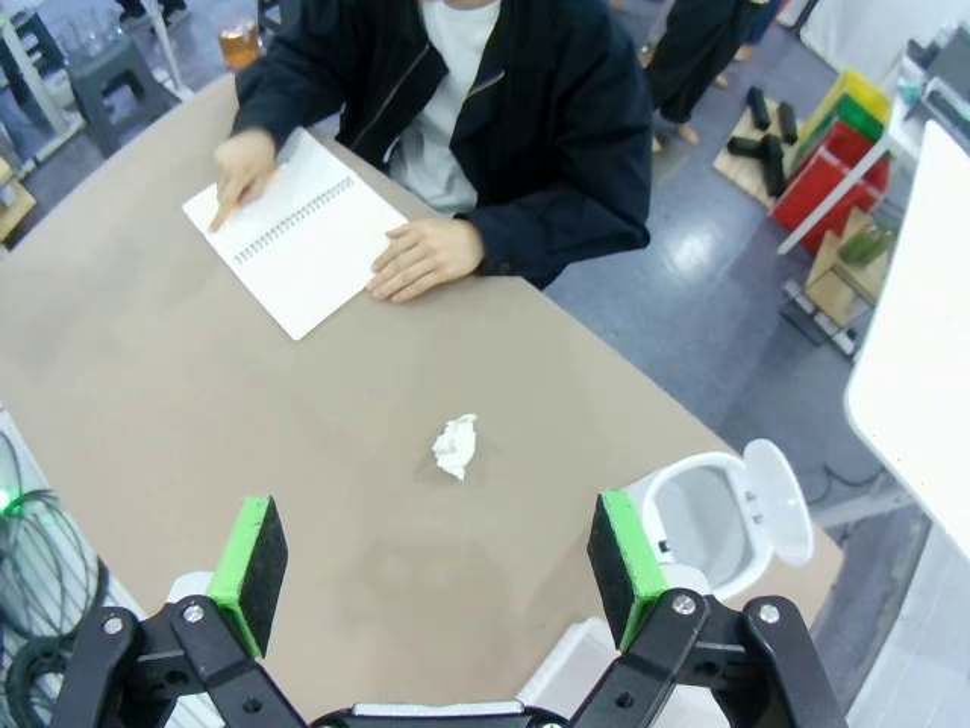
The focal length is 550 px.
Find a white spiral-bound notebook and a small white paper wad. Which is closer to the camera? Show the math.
White spiral-bound notebook: at (300, 246), depth ≈ 65.9 cm
Small white paper wad: at (452, 448), depth ≈ 58.3 cm
Comparison: 58.3 < 65.9
Closer to the camera: small white paper wad
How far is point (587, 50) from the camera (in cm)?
55.7
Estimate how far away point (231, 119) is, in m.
0.727
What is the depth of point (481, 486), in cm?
58.6
